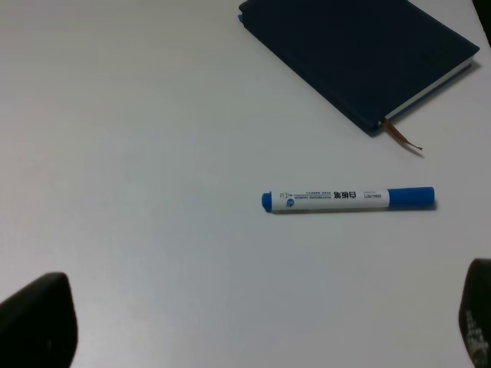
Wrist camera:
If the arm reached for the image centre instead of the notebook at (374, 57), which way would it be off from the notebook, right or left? left
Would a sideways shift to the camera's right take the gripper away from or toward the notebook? toward
